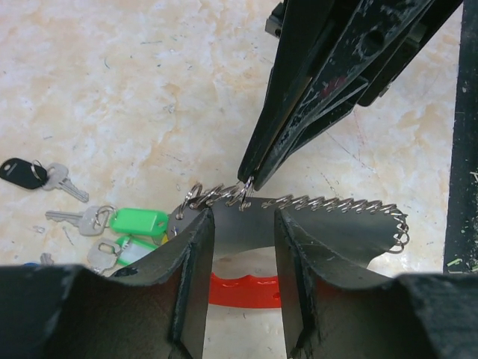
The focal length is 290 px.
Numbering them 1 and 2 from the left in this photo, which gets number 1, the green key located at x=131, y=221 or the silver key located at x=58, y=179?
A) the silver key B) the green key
A
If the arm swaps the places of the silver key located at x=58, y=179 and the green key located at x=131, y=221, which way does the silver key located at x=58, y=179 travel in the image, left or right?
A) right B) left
A
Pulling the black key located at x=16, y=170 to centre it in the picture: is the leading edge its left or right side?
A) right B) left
A
